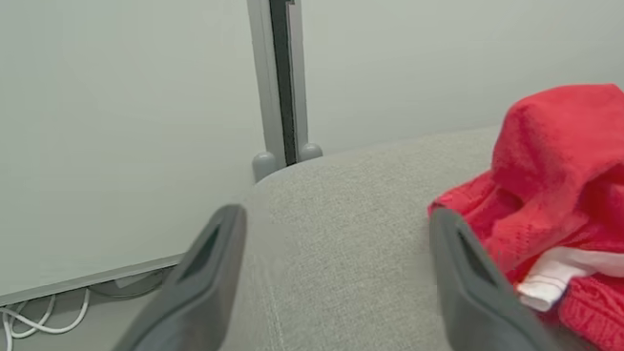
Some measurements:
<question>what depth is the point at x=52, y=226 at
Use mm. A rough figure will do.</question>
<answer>735 millimeters</answer>
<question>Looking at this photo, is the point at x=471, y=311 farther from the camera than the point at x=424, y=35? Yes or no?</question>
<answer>No</answer>
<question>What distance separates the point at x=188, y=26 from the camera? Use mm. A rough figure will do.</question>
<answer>664 millimeters</answer>
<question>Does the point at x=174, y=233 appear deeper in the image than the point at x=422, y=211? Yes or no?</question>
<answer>Yes</answer>
